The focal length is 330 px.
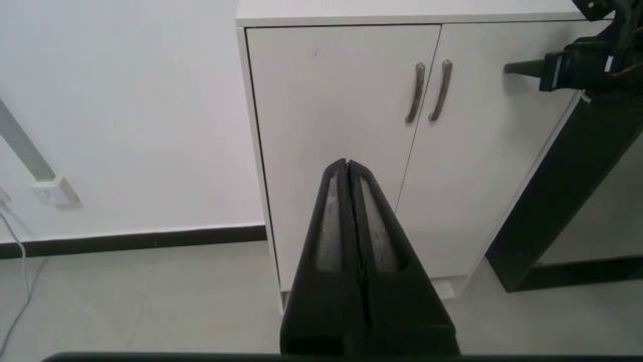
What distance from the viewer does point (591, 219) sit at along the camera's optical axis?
2.859ft

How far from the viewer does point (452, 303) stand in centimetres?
106.6

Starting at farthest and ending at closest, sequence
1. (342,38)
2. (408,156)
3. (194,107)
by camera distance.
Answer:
(194,107)
(408,156)
(342,38)

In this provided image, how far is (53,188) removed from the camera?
0.92 m

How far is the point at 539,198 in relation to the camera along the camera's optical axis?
0.90m

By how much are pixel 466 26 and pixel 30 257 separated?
1484 millimetres

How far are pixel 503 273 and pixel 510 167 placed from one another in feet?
1.90

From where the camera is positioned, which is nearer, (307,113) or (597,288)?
(307,113)

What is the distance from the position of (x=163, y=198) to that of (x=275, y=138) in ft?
2.14

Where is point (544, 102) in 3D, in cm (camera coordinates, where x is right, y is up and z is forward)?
(39.7, 14.6, 57.1)

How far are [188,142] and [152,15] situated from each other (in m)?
0.32

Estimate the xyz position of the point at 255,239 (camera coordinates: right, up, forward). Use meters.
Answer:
(-0.233, -0.201, 1.195)

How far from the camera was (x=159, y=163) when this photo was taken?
0.94m

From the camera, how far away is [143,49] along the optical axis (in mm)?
732

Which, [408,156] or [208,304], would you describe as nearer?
[408,156]

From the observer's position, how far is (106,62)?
742mm

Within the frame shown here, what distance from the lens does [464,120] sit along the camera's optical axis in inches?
22.76

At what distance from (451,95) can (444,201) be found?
267 millimetres

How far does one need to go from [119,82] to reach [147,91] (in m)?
0.06

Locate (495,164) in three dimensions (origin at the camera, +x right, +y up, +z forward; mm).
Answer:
(360, 41, 662)

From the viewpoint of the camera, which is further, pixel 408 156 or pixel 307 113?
pixel 408 156

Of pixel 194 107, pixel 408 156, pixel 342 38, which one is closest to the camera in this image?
pixel 342 38

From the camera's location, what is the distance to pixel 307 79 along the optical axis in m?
0.49
